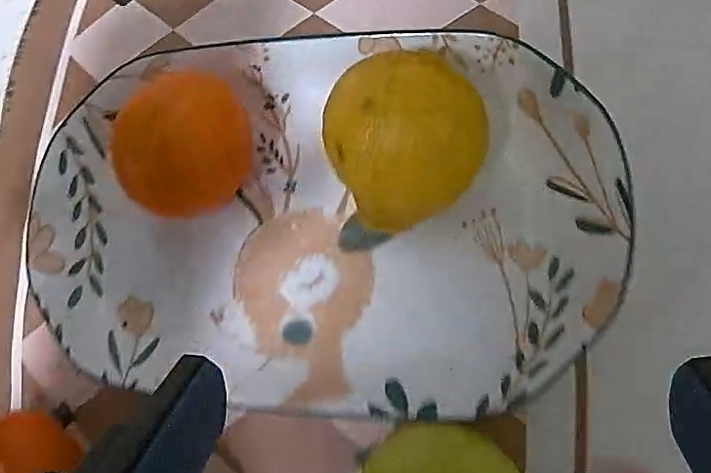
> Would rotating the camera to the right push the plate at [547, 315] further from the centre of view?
No
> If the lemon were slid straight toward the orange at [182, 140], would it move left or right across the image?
Left
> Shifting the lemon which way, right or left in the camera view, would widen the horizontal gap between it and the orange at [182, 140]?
Right
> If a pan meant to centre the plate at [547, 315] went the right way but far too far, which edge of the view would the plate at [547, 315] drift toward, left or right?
Left
